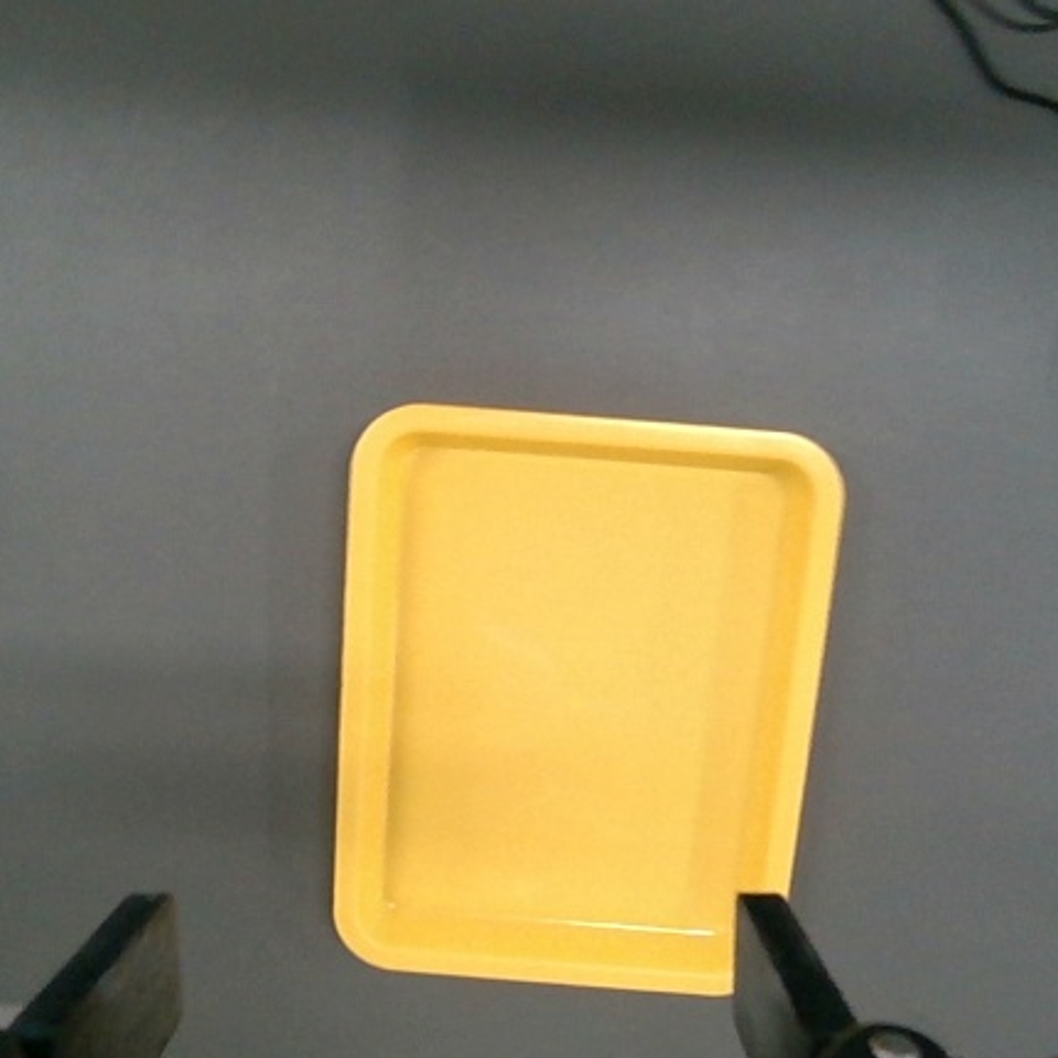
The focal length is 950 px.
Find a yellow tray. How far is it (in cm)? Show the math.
Pixel: (587, 700)
Opposite edges: (557, 982), (603, 417)
Size in the image = √((603 - 557)² + (982 - 417)²) = 567 px
True size ≈ 33.3 cm
Distance = focal length × true size / size in the image = 950 × 33.3 / 567 = 55.8 cm
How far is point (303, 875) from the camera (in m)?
0.589
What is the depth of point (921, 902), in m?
0.576
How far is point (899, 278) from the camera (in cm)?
51.2
